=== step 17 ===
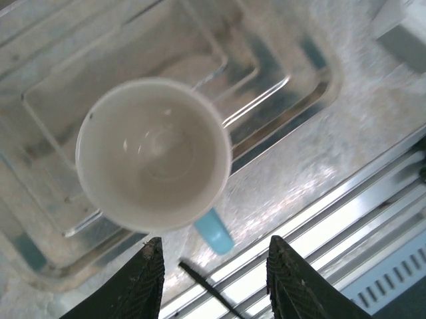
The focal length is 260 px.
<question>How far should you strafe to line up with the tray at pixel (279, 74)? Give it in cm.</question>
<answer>right: 6.3 cm</answer>
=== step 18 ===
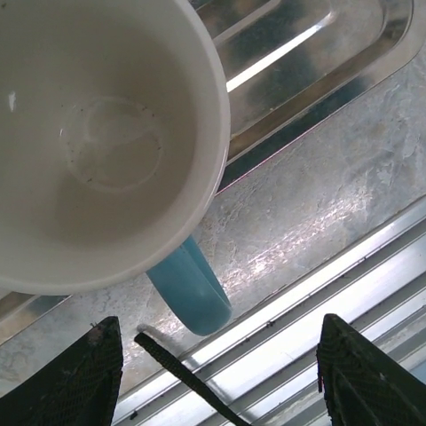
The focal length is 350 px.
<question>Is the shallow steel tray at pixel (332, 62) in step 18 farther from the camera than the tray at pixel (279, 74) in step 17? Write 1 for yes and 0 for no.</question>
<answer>0</answer>
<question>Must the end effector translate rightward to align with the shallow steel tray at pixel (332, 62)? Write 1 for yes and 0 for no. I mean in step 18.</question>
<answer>1</answer>
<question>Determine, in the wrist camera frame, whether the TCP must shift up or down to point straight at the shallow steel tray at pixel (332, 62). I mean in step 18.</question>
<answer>up</answer>
